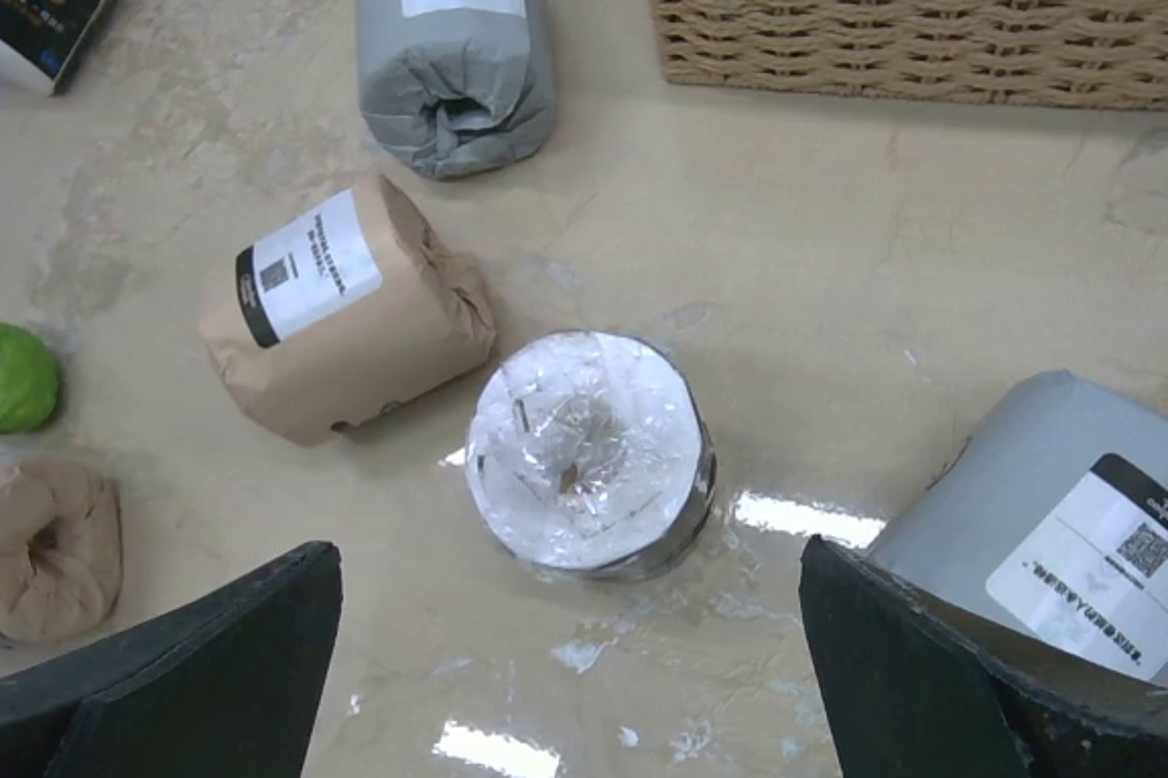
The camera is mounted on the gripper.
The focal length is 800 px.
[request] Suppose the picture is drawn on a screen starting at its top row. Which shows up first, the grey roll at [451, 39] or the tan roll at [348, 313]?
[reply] the grey roll
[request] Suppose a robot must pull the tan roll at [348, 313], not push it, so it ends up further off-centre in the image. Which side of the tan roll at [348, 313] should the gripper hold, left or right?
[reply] left
